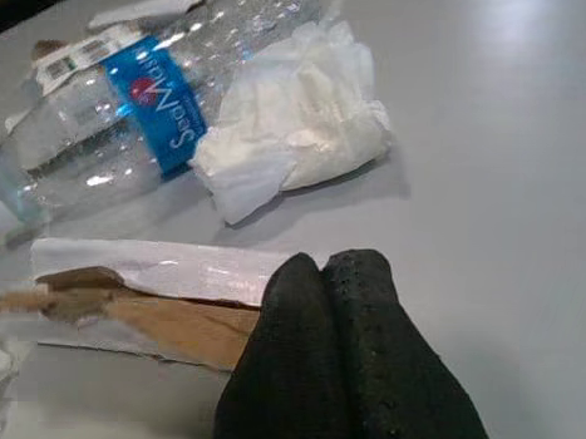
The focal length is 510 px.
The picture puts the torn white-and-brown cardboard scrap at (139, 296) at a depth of 0.138 m.
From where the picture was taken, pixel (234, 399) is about 0.064 m away.
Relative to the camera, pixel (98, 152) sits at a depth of 0.199 m.
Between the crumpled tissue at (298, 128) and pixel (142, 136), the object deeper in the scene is pixel (142, 136).
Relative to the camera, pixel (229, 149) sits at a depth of 0.164 m.
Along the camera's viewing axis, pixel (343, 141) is 0.162 m out.
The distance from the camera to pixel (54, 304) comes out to 0.140 m.
